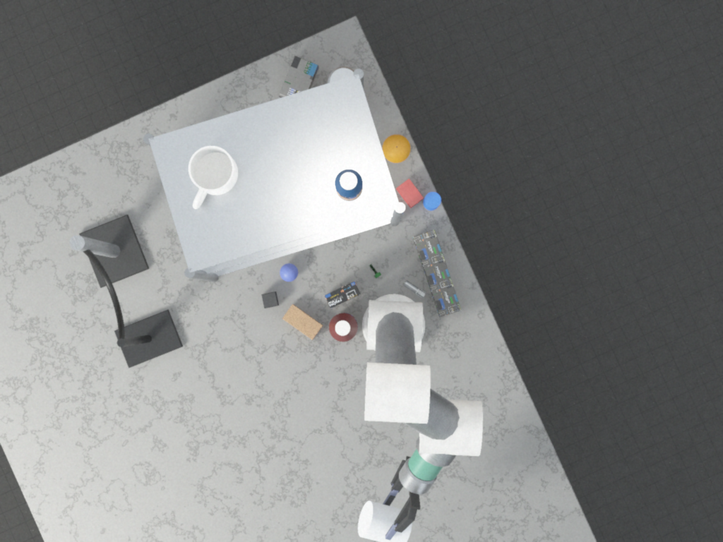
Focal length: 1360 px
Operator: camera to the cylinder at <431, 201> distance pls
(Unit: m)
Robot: 2.91
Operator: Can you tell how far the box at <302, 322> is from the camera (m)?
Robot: 2.94
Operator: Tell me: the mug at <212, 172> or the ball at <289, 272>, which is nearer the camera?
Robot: mug
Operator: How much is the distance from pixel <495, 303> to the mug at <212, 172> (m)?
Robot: 1.34
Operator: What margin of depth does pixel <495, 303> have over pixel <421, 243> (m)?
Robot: 0.76
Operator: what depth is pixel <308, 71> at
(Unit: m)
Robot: 2.94
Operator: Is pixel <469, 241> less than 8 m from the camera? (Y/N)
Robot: Y
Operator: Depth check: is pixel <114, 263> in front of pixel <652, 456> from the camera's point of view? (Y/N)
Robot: Y
